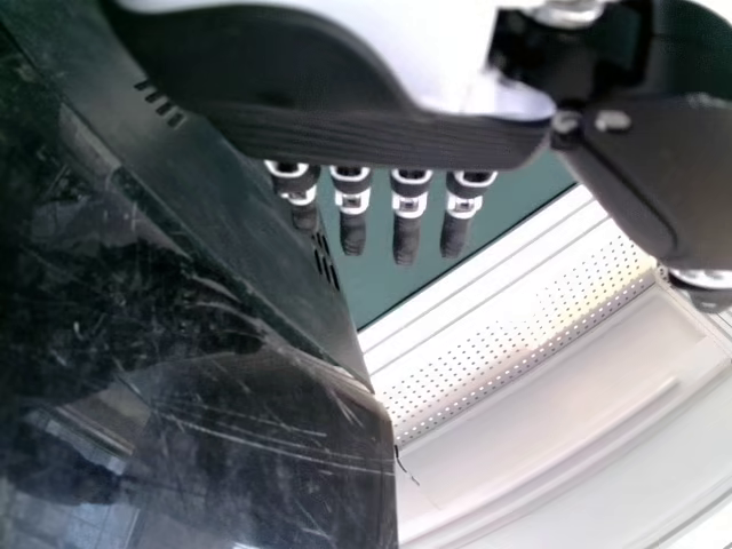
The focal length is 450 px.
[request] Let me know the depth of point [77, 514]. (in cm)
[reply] 7.4 centimetres
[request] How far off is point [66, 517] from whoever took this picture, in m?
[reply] 0.072 metres
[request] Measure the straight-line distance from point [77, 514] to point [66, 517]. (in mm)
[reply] 3 millimetres
